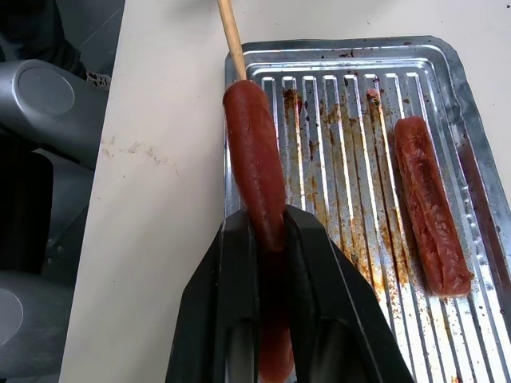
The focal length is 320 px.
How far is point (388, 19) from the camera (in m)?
0.221
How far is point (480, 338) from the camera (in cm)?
14.8
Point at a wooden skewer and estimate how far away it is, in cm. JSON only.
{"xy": [227, 19], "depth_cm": 12.8}
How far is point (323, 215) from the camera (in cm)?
17.2
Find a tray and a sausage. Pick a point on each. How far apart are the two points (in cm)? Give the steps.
Tray: at (339, 95), depth ≈ 19.3 cm
Sausage: at (444, 265), depth ≈ 14.8 cm
Gap in the image plane ≈ 10.1 cm
Depth gap = 19.3 − 14.8 = 4.5 cm
Straight-line distance = √(gap in the image plane² + depth gap²) = √(10.1² + 4.5²) = 11.1 cm
